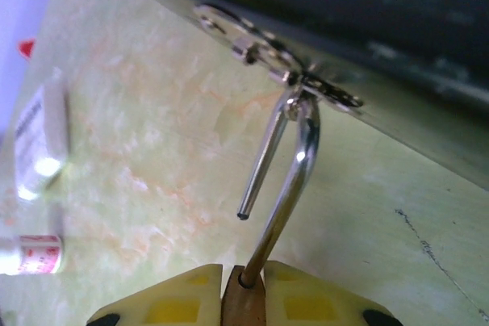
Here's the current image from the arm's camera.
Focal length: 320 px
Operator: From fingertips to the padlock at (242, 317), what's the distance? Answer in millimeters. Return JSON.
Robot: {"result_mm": 21}
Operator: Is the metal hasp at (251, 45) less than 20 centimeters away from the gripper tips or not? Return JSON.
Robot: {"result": true}
